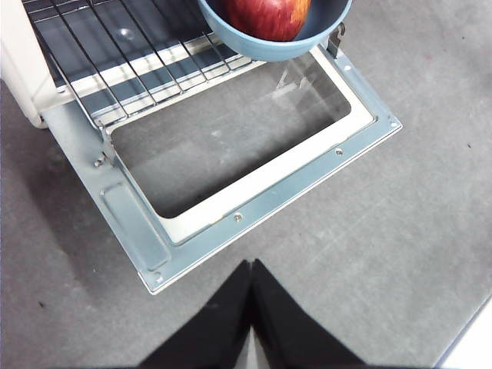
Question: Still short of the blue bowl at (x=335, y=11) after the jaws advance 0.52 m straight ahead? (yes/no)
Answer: no

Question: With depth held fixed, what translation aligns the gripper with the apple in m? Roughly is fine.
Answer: To aim the arm at the apple, jog it 0.01 m right and 0.10 m up.

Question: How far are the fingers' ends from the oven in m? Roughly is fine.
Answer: Distance from the claw tips to the oven is estimated at 0.24 m.

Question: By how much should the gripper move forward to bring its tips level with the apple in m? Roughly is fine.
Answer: Counting only the direction the gripper points, the apple is ahead of the jaw tips by 0.20 m.

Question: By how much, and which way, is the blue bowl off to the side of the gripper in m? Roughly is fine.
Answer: To be in line with the blue bowl, the fingertips should slide 0.07 m right.

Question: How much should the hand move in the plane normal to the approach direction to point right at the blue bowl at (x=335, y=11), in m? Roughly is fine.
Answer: To line the gripper up with the blue bowl at (x=335, y=11) in its own frame, it should move 0.07 m right and 0.10 m up.

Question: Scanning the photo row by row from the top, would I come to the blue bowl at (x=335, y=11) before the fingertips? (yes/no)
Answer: Yes.

